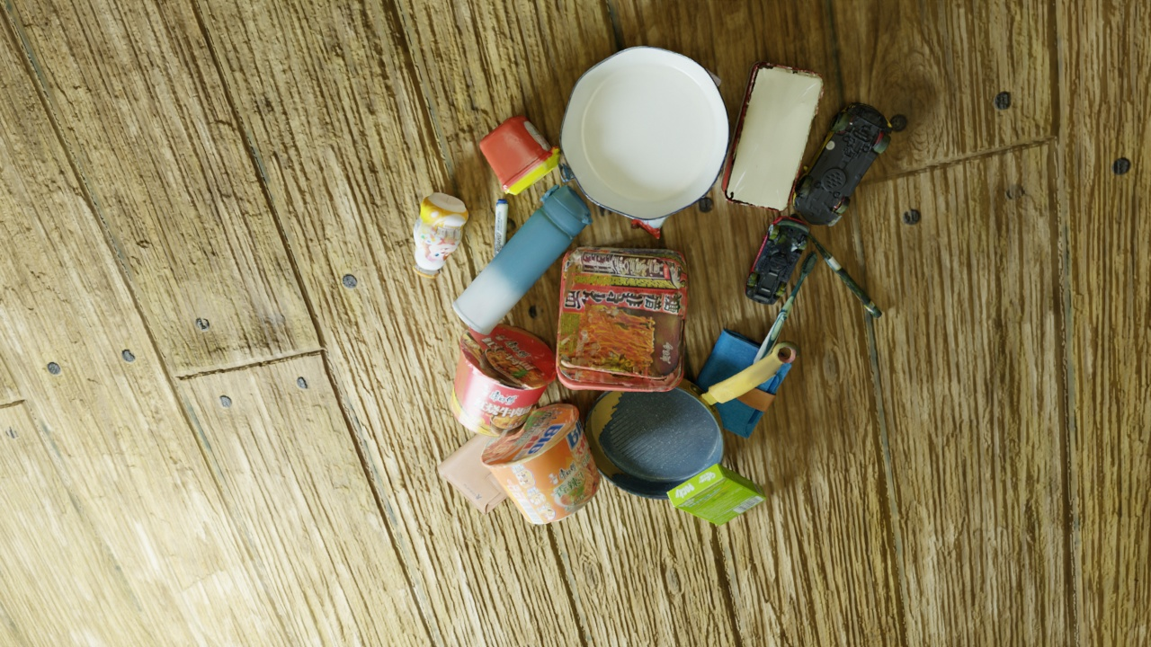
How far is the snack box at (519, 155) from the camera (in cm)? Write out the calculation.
Edge pixels: (503, 191), (559, 148)
Actual size parallel to the image plane ≈ 8.7 cm
Size in the image = √((559 - 503)² + (191 - 148)²) = 71 px
Focal length ≈ 830 px
Distance = focal length · actual size / size in the image = 830 · 8.7 / 71 = 101.7 cm
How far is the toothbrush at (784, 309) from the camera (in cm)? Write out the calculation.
Edge pixels: (815, 253), (759, 360)
Actual size parallel to the image plane ≈ 16.0 cm
Size in the image = √((815 - 759)² + (360 - 253)²) = 121 px
Distance = focal length · actual size / size in the image = 830 · 16.0 / 121 = 109.8 cm
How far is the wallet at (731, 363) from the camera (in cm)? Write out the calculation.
Edge pixels: (758, 345), (719, 416)
Actual size parallel to the image plane ≈ 11.3 cm
Size in the image = √((758 - 719)² + (416 - 345)²) = 81 px
Distance = focal length · actual size / size in the image = 830 · 11.3 / 81 = 115.8 cm
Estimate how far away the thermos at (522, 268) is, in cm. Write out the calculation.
Edge pixels: (579, 196), (463, 321)
Actual size parallel to the image plane ≈ 22.4 cm
Size in the image = √((579 - 463)² + (321 - 196)²) = 171 px
Distance = focal length · actual size / size in the image = 830 · 22.4 / 171 = 108.7 cm
